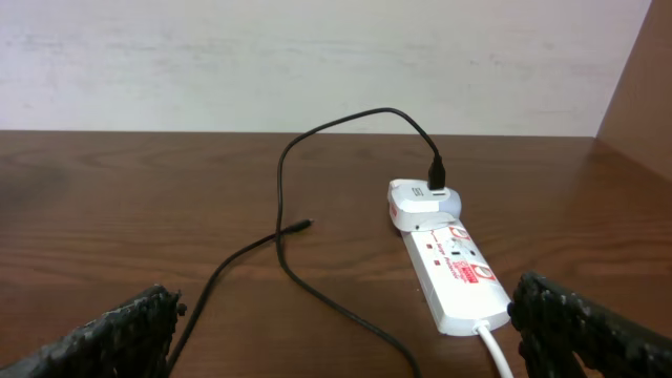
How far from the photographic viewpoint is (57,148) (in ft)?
1.731

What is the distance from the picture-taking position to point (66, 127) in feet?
1.927

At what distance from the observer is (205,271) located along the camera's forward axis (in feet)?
1.064

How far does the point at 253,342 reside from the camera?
26.3cm

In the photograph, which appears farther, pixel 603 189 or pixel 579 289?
pixel 603 189

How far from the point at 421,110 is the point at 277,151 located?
259mm

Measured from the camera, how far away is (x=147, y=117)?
0.583 metres

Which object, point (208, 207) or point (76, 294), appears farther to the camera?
point (208, 207)

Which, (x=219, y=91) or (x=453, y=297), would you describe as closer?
(x=453, y=297)

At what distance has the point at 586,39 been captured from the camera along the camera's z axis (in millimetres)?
540

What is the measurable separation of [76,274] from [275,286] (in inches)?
7.37

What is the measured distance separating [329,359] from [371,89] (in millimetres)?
437

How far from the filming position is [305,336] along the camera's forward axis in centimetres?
27.0

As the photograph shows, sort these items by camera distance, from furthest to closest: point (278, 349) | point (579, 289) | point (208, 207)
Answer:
point (208, 207) > point (579, 289) > point (278, 349)

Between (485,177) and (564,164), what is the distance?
0.157 metres

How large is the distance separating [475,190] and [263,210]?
28.6cm

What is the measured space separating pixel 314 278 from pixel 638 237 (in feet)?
1.235

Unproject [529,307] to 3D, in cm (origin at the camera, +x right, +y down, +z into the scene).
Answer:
(4.9, 3.0, 8.5)

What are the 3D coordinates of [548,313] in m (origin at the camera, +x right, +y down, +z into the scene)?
(0.049, 0.029, 0.077)

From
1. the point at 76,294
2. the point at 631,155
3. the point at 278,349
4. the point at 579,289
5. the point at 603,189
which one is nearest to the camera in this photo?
the point at 278,349

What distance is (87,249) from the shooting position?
0.343 m

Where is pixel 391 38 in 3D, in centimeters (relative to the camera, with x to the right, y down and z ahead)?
(9.1, -23.3, 53.1)

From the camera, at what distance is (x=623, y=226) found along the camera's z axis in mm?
407
